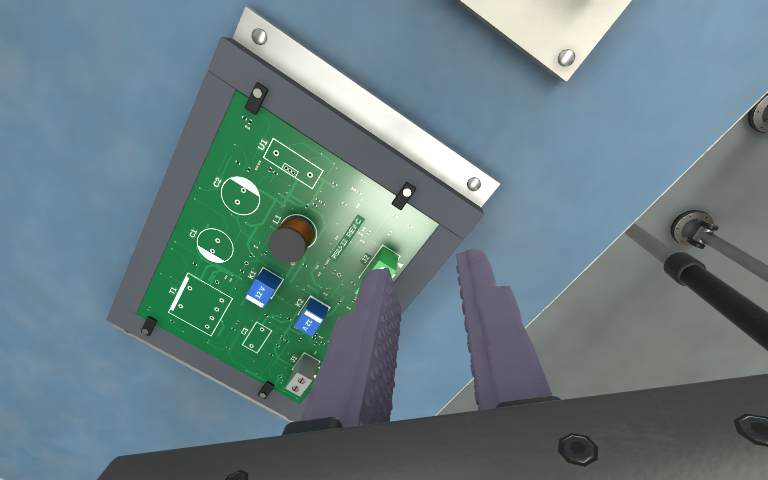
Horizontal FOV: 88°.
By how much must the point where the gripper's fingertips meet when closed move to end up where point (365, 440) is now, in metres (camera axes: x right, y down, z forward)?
(-0.020, 0.015, -0.089)

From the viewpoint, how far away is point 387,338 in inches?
4.78

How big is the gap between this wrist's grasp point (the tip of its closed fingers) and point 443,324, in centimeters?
17.7

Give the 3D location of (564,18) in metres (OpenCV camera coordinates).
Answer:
(0.098, -0.121, 0.216)

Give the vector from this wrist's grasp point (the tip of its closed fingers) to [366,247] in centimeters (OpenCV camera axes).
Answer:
(-2.9, -1.1, 12.2)

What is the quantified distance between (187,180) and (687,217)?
3.939ft

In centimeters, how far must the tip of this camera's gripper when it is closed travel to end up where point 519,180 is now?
14.7

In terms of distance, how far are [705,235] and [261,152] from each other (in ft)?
3.751

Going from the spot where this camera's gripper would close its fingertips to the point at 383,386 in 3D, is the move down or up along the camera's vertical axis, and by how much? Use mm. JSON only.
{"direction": "down", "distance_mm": 23}

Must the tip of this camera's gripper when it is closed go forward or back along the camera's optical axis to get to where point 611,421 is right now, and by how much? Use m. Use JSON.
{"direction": "back", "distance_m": 0.097}

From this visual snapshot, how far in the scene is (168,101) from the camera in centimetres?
26.8

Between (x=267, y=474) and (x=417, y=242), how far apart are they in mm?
213

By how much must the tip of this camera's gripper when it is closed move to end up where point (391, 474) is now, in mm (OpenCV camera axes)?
(-16, 17, -96)

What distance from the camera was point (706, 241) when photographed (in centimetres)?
97.8

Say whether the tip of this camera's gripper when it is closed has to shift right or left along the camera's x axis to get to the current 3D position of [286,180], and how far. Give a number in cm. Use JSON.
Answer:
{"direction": "left", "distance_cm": 8.0}

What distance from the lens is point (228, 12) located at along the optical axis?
24.2cm

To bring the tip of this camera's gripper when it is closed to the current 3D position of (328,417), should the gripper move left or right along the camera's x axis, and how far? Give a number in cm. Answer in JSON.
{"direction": "left", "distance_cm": 2.8}

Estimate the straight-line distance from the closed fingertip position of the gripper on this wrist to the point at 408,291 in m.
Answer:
0.134

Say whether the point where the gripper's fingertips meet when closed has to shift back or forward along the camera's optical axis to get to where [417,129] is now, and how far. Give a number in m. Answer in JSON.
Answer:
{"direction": "forward", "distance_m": 0.100}

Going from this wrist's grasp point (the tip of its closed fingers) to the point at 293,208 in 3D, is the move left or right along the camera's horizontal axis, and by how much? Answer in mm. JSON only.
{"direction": "left", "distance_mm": 77}
